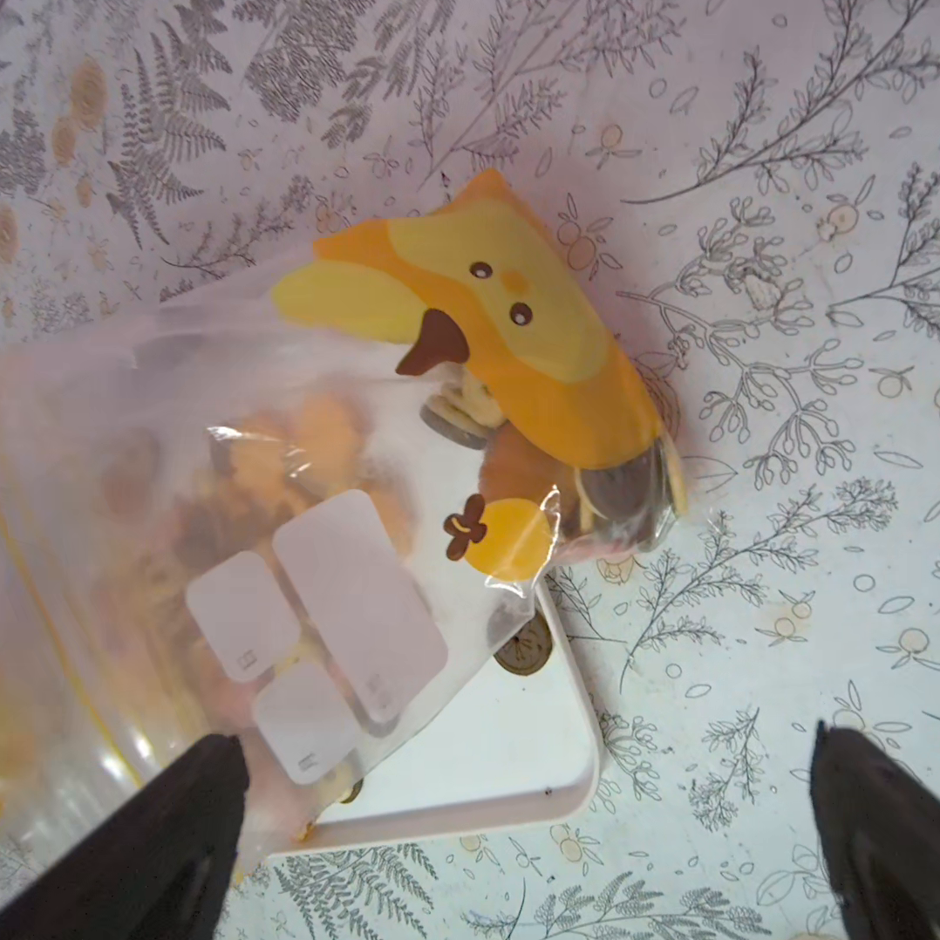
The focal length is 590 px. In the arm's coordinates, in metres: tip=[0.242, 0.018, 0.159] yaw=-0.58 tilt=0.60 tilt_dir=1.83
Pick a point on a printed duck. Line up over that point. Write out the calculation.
Printed duck: at (497, 303)
Spot straight below the gripper: (707, 549)
Offset right in the picture ~ -0.056 m
Offset up in the picture ~ 0.084 m
Picture right, in the arm's axes = (cos(yaw), sin(yaw)) = (cos(-0.58), sin(-0.58)) = (0.836, -0.548)
Picture up, in the arm's axes = (-sin(yaw), cos(yaw)) = (0.548, 0.836)
Move = offset right * picture right + offset up * picture up = -0.056 * (0.836, -0.548) + 0.084 * (0.548, 0.836) = (-0.001, 0.101) m
New position = tip + move = (0.242, 0.018) + (-0.001, 0.101) = (0.241, 0.119) m
Distance to move = sqrt((-0.001)**2 + 0.101**2) = 0.101 m
Lined up to begin with (within 0.02 m)? 0.101 >= 0.02, so no
